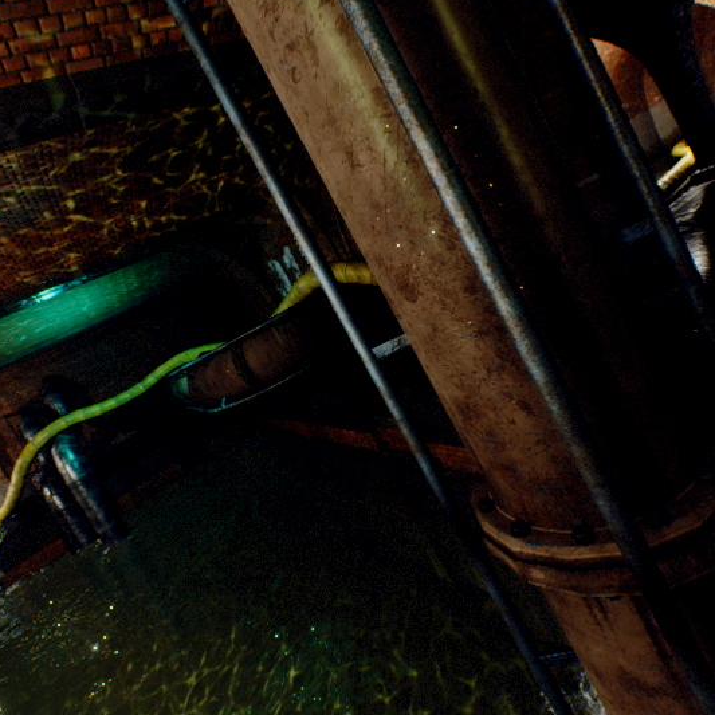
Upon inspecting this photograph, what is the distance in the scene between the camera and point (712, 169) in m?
8.32

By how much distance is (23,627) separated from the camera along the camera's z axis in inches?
494

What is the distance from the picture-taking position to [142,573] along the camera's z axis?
1152 cm

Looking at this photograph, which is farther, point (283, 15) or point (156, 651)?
point (156, 651)

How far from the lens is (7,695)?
12448 millimetres

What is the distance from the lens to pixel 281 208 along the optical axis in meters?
2.27

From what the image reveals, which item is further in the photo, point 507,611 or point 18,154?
point 18,154

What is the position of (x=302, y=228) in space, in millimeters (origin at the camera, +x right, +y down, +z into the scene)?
(-304, -711, 2282)

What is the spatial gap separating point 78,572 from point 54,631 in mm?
1642

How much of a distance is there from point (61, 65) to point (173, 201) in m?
4.40

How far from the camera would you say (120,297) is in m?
11.4

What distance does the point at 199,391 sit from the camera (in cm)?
906

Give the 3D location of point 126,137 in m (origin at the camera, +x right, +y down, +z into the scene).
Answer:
(-2.69, -2.58, 4.68)

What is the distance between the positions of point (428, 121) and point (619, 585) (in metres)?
1.93

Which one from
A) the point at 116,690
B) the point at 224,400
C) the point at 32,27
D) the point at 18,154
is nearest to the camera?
the point at 32,27

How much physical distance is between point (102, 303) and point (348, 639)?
10.3m

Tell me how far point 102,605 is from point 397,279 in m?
16.3

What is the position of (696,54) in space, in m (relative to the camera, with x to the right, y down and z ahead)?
(14.37, -12.97, 18.30)

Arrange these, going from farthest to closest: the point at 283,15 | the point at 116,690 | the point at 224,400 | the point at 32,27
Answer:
the point at 116,690, the point at 224,400, the point at 32,27, the point at 283,15

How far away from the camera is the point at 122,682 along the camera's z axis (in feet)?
40.9

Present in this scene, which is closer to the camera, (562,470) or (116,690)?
(562,470)

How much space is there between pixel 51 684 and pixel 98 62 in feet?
55.1

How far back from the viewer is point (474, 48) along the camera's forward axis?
1.59m
